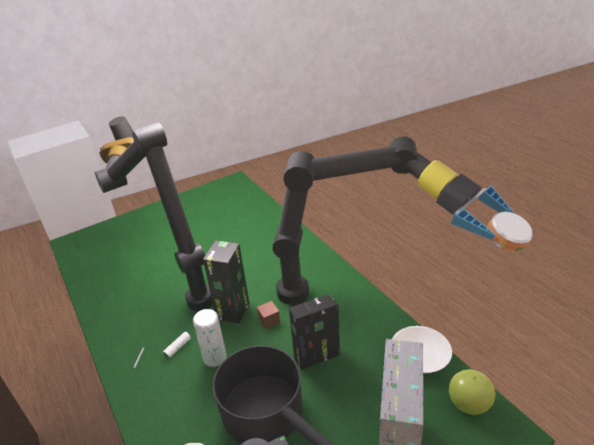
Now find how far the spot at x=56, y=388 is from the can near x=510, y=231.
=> Somewhere around 188.5 centimeters.
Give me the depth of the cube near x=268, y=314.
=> Somewhere near 119.7 centimeters.
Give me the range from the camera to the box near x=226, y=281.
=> About 115.6 centimeters.
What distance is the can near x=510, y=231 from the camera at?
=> The camera is 106.8 centimeters from the can near x=510, y=231.
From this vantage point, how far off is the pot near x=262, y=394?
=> Roughly 106.3 centimeters from the viewpoint.
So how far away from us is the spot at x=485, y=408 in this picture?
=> Its depth is about 96.8 centimeters.
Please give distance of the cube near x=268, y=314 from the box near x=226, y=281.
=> roughly 13.1 centimeters
